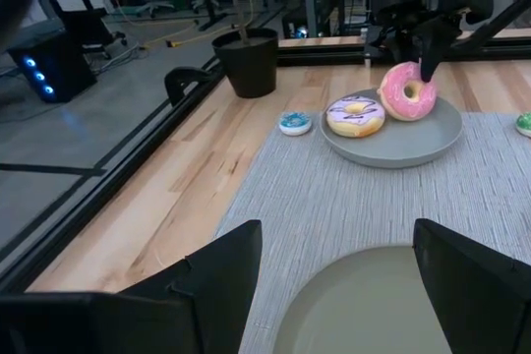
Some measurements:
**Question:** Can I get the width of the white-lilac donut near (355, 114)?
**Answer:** Around 8.1 cm

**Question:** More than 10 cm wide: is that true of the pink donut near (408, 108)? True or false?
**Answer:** False

